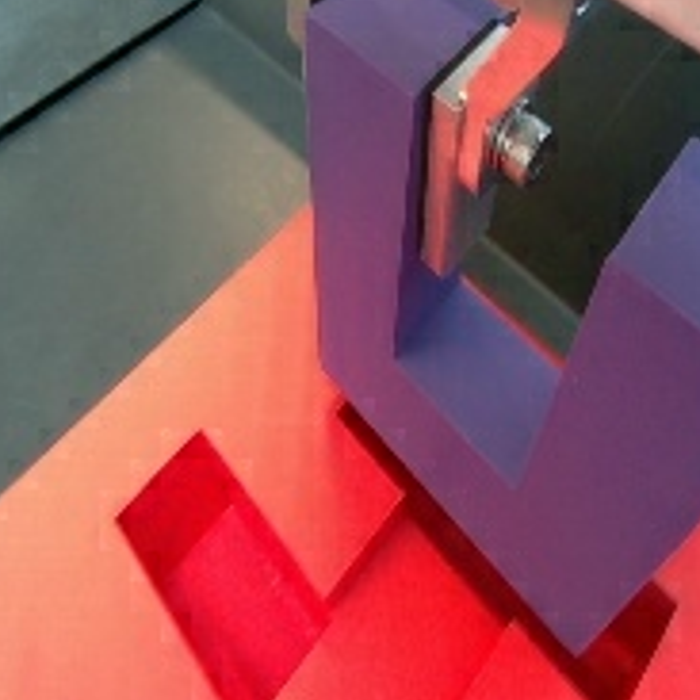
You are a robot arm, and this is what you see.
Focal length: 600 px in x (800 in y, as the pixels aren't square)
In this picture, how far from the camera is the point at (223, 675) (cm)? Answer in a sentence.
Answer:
The point at (223, 675) is at a depth of 21.1 cm.
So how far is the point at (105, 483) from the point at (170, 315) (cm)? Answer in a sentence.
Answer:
distance from the point at (105, 483) to the point at (170, 315) is roughly 10.7 cm
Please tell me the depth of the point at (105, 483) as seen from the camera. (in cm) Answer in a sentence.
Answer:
Relative to the camera, the point at (105, 483) sits at a depth of 19.6 cm.
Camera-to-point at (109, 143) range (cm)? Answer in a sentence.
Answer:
Looking through the camera, the point at (109, 143) is about 35.3 cm away.
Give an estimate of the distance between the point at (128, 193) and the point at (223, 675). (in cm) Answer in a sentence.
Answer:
The distance from the point at (128, 193) to the point at (223, 675) is 20.9 cm.
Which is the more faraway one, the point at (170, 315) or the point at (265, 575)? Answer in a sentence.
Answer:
Out of the point at (170, 315) and the point at (265, 575), the one further from the camera is the point at (170, 315).
